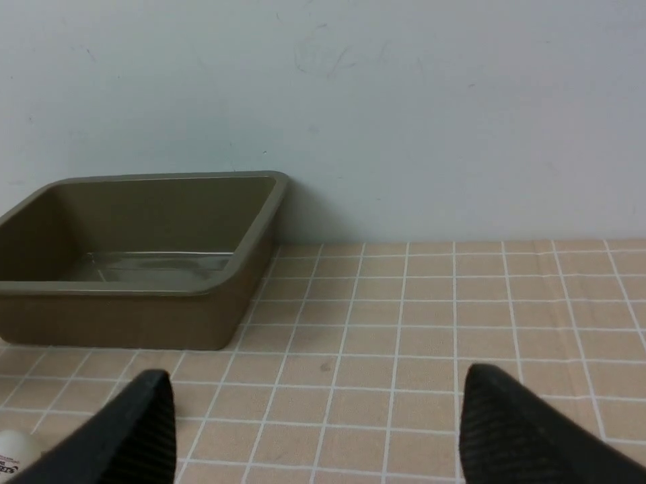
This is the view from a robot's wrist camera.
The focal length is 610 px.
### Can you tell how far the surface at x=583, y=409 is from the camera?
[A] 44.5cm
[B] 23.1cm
A

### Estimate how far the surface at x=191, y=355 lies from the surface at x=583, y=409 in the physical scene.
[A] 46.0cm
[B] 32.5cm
B

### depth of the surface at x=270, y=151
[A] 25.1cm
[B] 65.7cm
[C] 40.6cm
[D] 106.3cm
B

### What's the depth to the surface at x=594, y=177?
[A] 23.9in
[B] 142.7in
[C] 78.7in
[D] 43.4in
A

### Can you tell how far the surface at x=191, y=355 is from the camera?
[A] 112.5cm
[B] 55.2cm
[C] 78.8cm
B

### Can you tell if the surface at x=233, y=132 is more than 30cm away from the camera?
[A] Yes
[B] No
A

